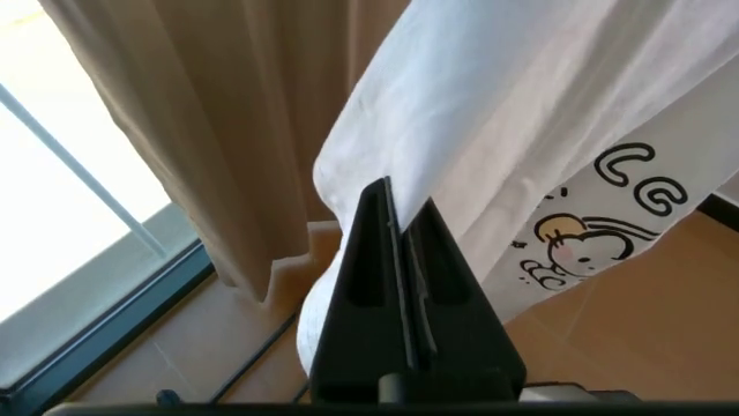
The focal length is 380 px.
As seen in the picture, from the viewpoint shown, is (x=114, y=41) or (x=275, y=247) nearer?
(x=114, y=41)

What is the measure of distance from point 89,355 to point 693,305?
1.850 m

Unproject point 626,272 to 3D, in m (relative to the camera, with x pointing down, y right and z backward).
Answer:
(0.220, 0.905, -1.283)

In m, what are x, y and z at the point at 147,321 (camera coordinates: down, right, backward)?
(0.330, -0.629, -1.088)

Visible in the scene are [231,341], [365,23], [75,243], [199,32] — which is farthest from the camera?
[231,341]

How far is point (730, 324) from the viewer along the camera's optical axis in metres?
1.197

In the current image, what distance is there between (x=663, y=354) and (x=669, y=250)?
1.324 feet

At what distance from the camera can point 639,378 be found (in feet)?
3.598

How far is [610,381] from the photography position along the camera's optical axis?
1085 millimetres

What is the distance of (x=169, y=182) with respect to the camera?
0.620 m

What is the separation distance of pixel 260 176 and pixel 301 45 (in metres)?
0.293

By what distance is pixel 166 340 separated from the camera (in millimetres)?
1100

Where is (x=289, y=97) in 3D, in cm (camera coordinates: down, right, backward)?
(-23.6, -15.9, -80.4)

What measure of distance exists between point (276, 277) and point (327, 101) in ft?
2.110

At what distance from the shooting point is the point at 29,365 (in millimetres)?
981

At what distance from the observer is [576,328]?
1.172m

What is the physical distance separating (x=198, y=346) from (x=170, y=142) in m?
0.752

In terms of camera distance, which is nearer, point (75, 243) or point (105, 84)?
point (105, 84)

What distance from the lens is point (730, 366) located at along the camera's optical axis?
3.690 feet

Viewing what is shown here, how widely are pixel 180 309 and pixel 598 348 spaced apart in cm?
128.7

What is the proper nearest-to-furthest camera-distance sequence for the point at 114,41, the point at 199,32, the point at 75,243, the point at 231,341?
the point at 114,41, the point at 199,32, the point at 75,243, the point at 231,341

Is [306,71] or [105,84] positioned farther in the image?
[306,71]

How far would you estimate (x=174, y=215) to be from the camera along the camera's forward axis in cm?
113.9
